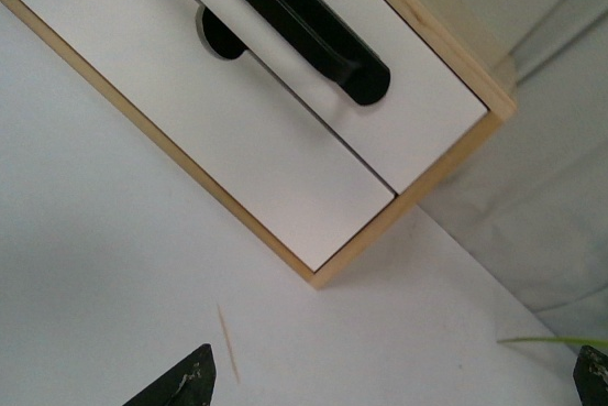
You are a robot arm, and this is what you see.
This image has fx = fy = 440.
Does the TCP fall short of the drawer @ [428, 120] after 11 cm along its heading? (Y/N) Y
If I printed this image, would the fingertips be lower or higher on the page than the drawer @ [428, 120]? lower
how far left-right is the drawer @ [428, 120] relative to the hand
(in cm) right: 4 cm
